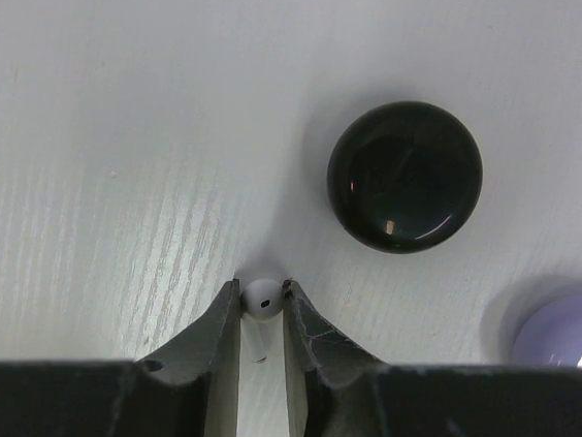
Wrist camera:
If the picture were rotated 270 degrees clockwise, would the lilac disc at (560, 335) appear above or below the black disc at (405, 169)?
above
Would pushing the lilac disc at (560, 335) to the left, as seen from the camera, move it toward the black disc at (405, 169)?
yes
